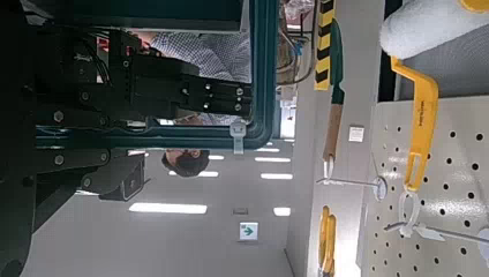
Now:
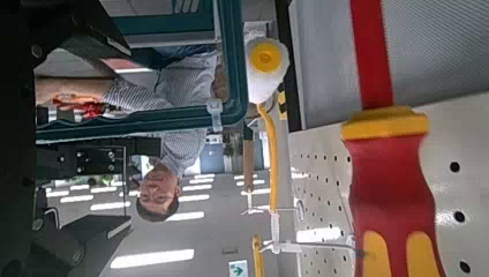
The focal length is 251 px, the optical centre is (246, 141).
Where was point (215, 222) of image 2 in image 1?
[230, 183]
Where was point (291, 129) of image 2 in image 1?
[381, 98]
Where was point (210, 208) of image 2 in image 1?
[225, 169]
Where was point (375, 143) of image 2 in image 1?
moved
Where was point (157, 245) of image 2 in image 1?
[173, 197]
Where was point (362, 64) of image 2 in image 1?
moved
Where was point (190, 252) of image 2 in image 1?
[203, 208]
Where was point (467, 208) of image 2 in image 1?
out of view
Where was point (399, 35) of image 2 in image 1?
out of view
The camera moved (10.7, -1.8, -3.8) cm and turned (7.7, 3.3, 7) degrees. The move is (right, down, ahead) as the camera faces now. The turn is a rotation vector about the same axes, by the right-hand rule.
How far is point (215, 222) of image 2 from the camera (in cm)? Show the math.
In image 1: (230, 183)
Lens distortion: small
Corrected for the turn = (230, 183) rotated by (-7.7, -3.3, -7) degrees = (222, 222)
Parallax in x = 222 - 215 = 7 px, too small to triangulate
Depth ~ 360.8 cm
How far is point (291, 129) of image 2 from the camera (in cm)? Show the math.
In image 1: (381, 98)
Lens distortion: small
Corrected for the turn = (381, 98) rotated by (-7.7, -3.3, -7) degrees = (357, 118)
Parallax in x = 357 - 291 = 66 px
Pixels from centre = 357 - 246 = 111 px
Depth = (focal length * move right - pixels from centre * move ahead) / parallax = (251 * 10.7 - 111 * (-3.8)) / 66 = (2685.7 - (-421.8)) / 66 = 3107.5 / 66 = 47.1 cm
